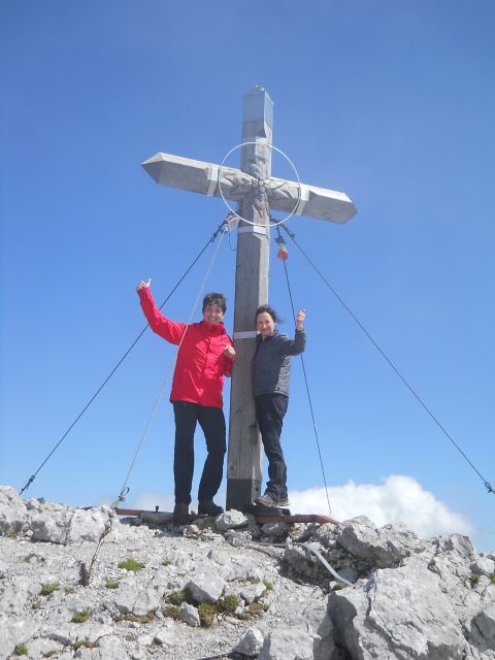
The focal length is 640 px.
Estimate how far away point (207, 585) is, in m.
4.926
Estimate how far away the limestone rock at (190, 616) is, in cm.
468.8
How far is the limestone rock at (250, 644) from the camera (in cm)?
423.8
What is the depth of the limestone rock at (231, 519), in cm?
710.9
